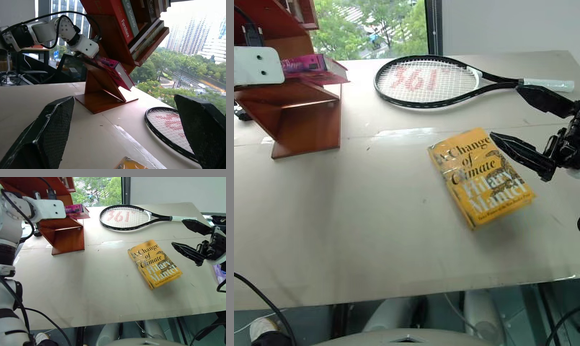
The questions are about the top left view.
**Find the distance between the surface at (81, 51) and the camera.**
16.3 inches

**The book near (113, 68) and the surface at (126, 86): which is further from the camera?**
the surface at (126, 86)

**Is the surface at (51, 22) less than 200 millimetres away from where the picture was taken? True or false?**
false

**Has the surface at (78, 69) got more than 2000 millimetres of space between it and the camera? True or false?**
false

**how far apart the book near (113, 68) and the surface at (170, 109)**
13.3 inches

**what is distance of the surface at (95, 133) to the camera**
16.3 inches

